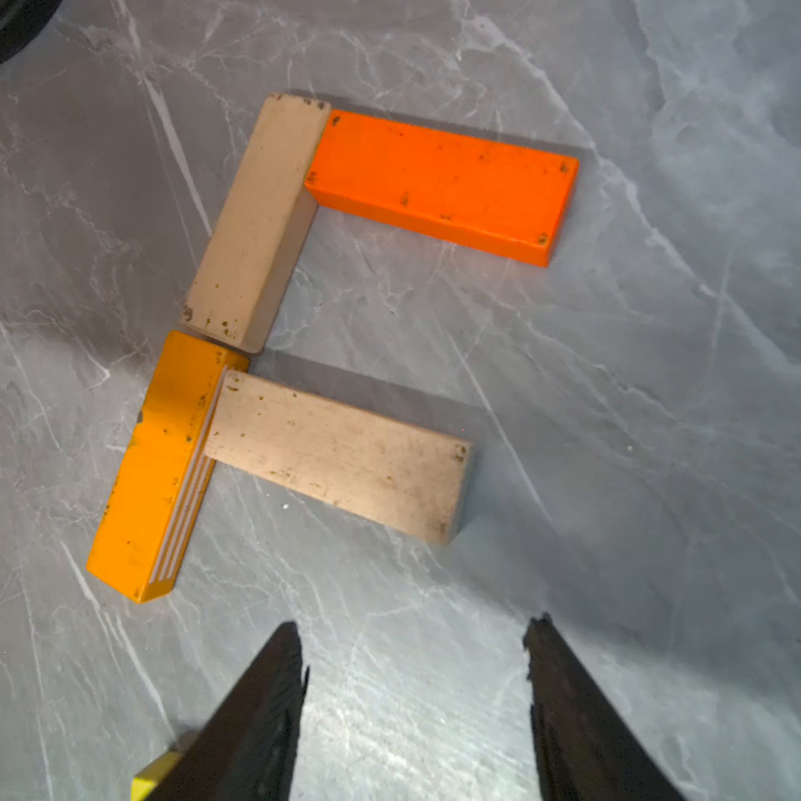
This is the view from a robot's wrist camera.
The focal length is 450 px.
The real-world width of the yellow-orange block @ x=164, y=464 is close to 1.2 inches.
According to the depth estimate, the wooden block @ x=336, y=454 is 5.6 inches from the camera.
